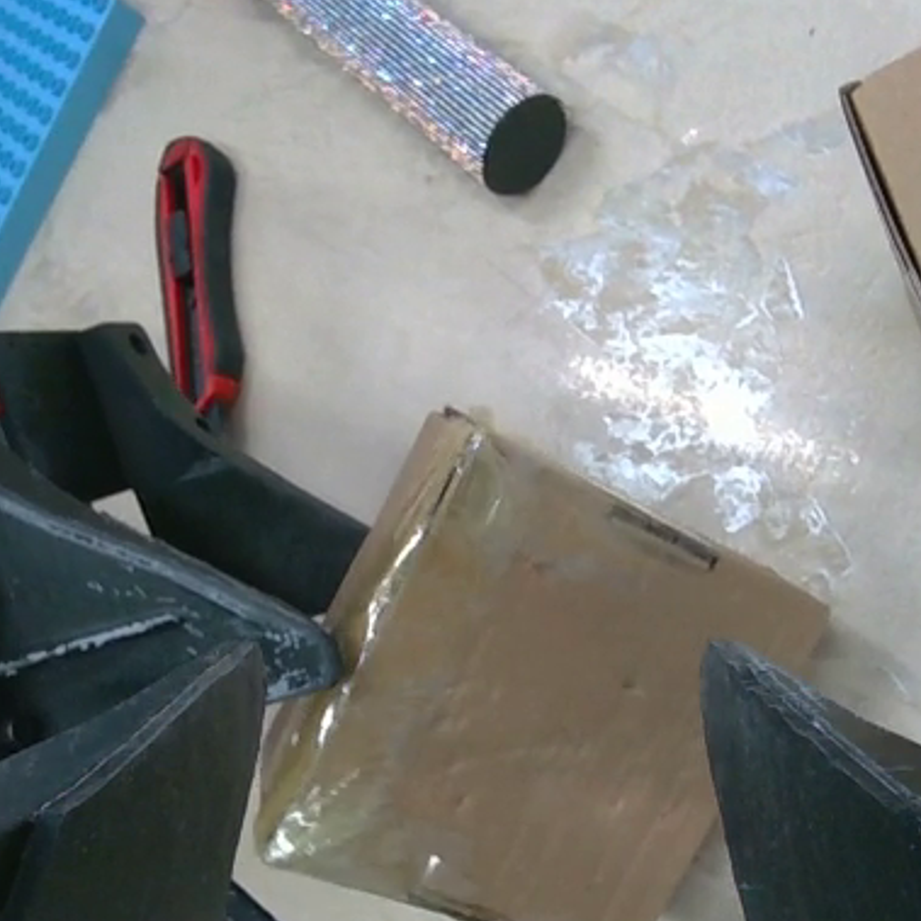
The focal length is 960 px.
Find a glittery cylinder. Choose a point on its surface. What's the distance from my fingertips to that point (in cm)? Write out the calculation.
Where the fingertips would meet: pixel (476, 664), depth ≈ 14.9 cm
Glittery cylinder: pixel (470, 98), depth ≈ 32.7 cm
Forward = object depth − fingertip depth = 32.7 − 14.9 = 17.8 cm
Right of the fingertips ≈ -0.4 cm
Down from the fingertips ≈ -17.3 cm
Straight-line distance = √(forward² + right² + down²) = √(17.8² + (-0.4)² + (-17.3)²) = 24.8 cm
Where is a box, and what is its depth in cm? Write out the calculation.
Pixel: (501, 771)
Edges: (431, 908), (633, 506)
Span in pixels = √((633 − 431)² + (908 − 506)²) = 450 px
True span ≈ 10.7 cm
Distance from the camera = focal length × true span / span in pixels = 960 × 10.7 / 450 = 22.8 cm
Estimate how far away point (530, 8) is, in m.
0.366
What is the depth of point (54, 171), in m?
0.513
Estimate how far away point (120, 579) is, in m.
0.204
